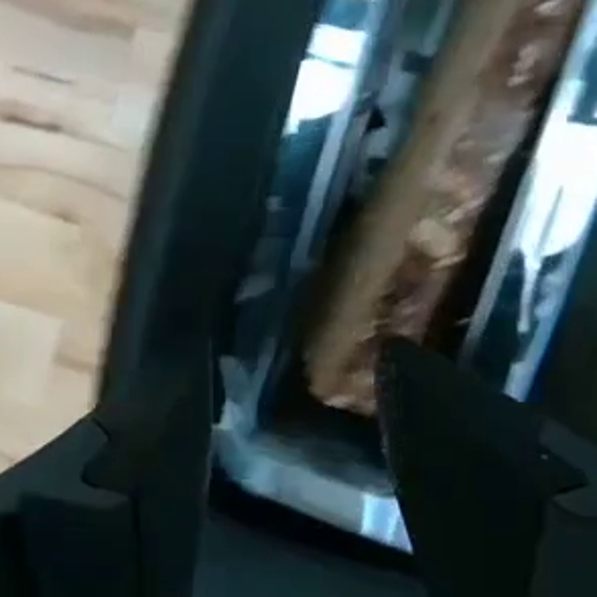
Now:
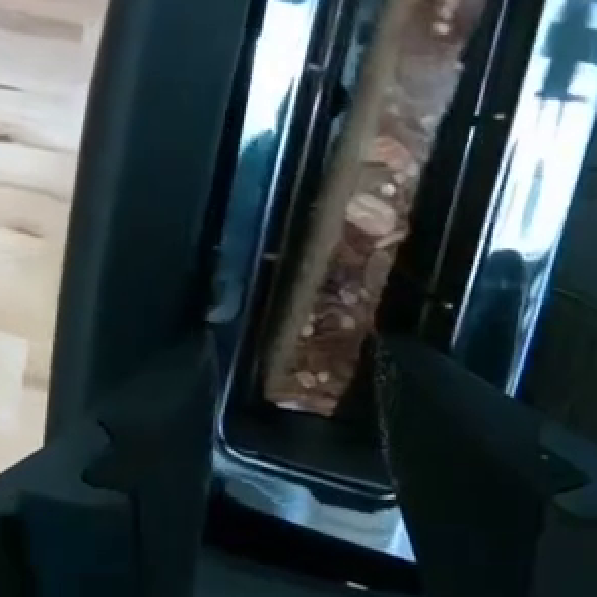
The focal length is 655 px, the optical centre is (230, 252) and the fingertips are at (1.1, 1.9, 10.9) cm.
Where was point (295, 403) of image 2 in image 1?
[342, 402]
